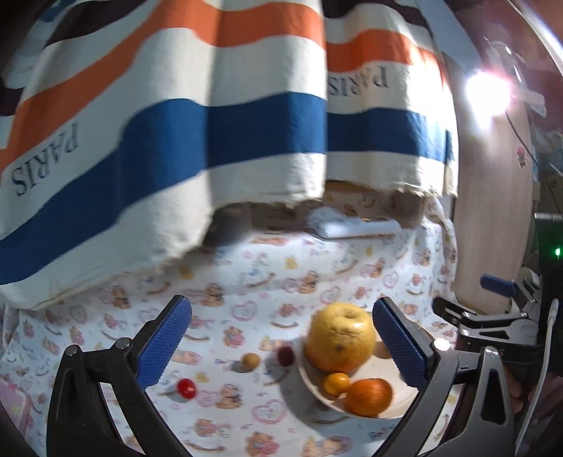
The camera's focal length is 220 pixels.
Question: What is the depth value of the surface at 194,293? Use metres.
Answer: roughly 0.249 m

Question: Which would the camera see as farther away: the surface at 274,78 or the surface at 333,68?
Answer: the surface at 333,68

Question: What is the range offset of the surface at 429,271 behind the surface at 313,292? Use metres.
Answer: roughly 0.055 m

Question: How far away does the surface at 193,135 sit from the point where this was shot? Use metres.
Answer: roughly 0.152 m

